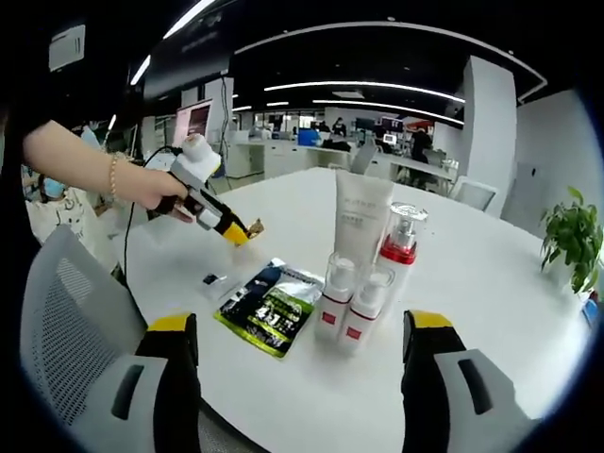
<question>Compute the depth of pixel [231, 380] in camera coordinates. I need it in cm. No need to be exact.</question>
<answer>Pixel [231, 380] sits about 16 centimetres away.</answer>
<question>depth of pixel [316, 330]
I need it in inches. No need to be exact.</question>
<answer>About 9 inches.</answer>
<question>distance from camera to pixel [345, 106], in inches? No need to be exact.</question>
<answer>194 inches.</answer>
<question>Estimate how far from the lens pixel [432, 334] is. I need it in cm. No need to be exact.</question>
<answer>Roughly 7 centimetres.</answer>
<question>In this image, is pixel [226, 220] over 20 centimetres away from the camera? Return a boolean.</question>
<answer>True</answer>
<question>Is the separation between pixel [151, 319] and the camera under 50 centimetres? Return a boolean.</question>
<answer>True</answer>
